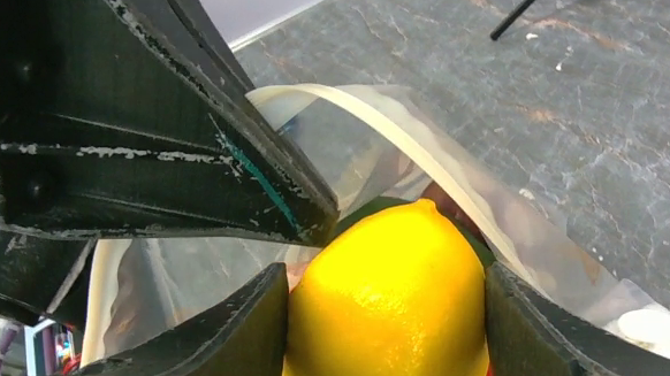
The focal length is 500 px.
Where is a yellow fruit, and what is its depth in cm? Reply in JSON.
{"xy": [386, 361], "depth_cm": 12.3}
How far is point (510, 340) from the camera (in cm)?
11.6
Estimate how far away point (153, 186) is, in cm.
12.5
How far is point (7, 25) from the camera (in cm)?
9.6
